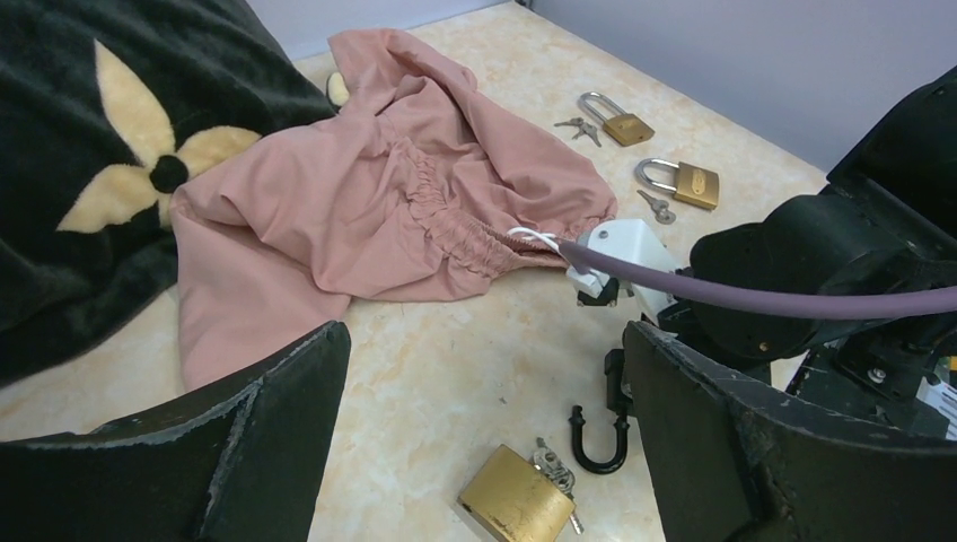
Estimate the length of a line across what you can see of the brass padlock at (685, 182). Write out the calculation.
True size ≈ 10.3 cm
Endpoints: (635, 167), (718, 193)
Size in pixels = sqrt((718 - 635)^2 + (193 - 167)^2) = 87 px
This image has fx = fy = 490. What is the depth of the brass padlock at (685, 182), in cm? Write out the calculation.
Distance = focal length * true size / size in pixels = 490 * 10.3 / 87 = 58.0 cm
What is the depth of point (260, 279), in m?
0.378
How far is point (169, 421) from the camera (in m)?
0.075
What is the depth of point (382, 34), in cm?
63.2
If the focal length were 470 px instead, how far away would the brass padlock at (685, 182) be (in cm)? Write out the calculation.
Distance = focal length * true size / size in pixels = 470 * 10.3 / 87 = 55.6 cm
